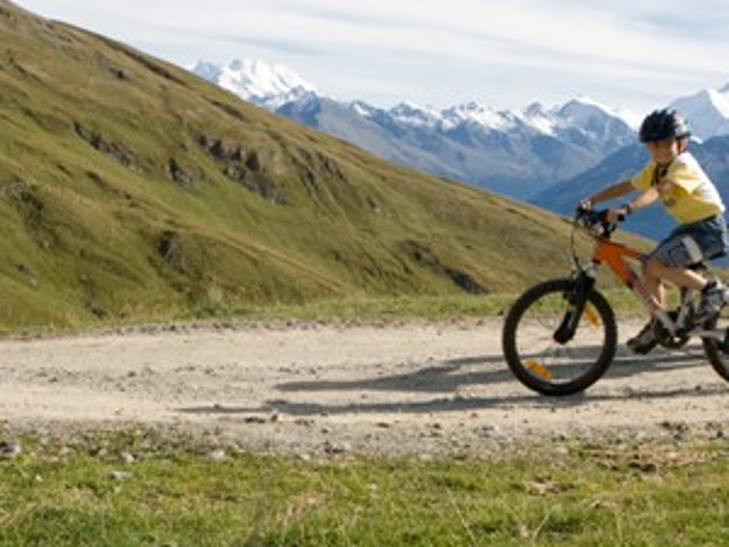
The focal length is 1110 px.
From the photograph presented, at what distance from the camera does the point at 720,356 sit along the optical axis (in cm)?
1384

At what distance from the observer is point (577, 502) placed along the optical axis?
8607 millimetres

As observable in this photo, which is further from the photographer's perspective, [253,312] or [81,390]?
[253,312]

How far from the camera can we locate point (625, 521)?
778cm

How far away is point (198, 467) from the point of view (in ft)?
33.3

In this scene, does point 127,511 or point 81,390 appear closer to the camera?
point 127,511

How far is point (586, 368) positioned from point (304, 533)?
7.11 metres

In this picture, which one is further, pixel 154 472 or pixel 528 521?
pixel 154 472

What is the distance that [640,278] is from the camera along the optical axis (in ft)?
45.7

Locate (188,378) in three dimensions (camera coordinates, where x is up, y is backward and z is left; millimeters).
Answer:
(-1418, -15081, 2386)

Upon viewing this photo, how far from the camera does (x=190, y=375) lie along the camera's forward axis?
50.0 feet

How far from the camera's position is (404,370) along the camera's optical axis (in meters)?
15.6

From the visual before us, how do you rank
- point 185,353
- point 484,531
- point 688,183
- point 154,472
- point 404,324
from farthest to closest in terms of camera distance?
point 404,324
point 185,353
point 688,183
point 154,472
point 484,531

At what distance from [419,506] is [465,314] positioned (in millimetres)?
12458

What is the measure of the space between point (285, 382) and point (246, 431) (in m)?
3.01

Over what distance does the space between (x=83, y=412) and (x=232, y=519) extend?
5.20 metres

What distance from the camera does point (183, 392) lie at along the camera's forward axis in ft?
46.4

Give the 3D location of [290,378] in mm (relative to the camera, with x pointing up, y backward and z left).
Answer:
(-1426, -15167, 1010)

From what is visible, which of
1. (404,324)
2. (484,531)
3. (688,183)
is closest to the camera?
(484,531)

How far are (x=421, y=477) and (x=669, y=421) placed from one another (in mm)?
3764

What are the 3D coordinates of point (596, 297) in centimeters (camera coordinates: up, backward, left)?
(-30, -1350, -282)

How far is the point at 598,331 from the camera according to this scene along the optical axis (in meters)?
13.7
